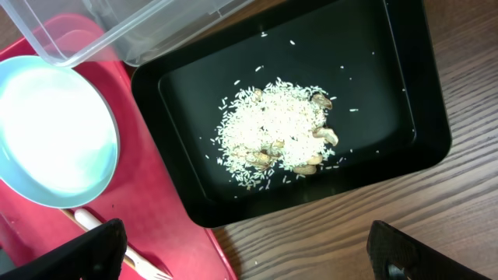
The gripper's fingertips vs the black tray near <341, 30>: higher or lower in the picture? lower
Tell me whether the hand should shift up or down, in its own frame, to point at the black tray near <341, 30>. up
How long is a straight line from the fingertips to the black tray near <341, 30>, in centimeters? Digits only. 22.9
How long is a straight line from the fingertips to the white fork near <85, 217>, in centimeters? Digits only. 32.6
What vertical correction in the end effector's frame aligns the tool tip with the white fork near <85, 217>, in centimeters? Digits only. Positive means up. -16.1
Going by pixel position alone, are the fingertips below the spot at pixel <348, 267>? no
